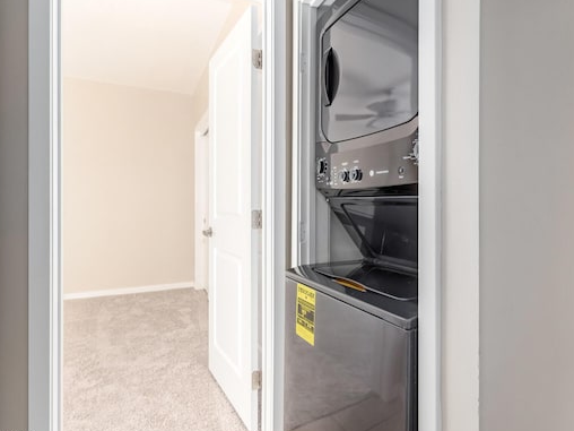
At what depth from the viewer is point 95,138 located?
4.60 m

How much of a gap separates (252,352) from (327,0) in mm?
1674

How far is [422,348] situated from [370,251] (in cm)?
74

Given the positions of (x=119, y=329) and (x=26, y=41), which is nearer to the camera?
(x=26, y=41)

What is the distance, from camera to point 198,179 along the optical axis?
494 cm

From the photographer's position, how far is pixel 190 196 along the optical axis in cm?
504

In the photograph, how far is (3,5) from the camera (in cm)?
113

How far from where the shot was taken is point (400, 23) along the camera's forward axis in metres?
1.02

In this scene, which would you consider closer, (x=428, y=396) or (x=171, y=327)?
(x=428, y=396)

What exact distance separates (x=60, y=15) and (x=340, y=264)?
1336 mm

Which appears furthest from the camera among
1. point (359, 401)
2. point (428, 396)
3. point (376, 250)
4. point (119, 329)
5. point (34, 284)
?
point (119, 329)

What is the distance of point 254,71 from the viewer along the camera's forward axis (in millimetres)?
1756

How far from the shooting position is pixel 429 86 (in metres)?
0.73

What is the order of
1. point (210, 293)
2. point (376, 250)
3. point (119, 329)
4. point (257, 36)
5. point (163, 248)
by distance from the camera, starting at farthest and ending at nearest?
point (163, 248) → point (119, 329) → point (210, 293) → point (257, 36) → point (376, 250)

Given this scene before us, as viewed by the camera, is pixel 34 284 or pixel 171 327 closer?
pixel 34 284

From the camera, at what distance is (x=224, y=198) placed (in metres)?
2.13

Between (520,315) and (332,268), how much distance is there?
779 mm

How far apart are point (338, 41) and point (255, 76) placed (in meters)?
0.53

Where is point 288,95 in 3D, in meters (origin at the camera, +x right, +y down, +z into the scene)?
(0.01, -0.57, 1.66)

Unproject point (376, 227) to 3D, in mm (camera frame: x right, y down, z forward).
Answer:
(363, 50, 1369)

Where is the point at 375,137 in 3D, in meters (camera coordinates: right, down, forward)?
(0.29, -0.25, 1.11)

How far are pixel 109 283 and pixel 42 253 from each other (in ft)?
12.8

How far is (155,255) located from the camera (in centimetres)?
492
